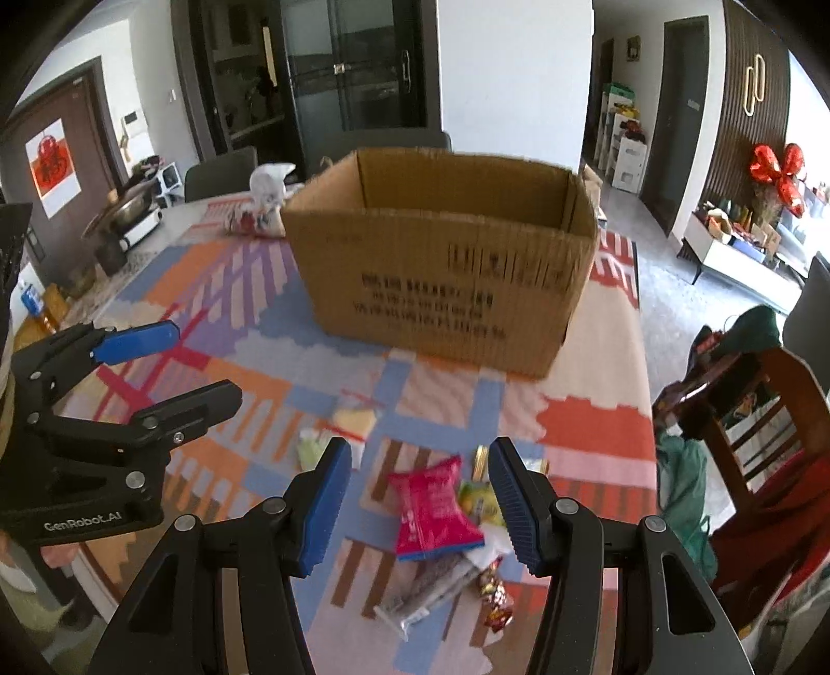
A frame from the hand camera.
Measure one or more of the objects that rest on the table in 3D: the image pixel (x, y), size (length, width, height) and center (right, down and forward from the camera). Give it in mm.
1. red candy: [433, 523]; [62, 54, 30]; [11, 115, 190] mm

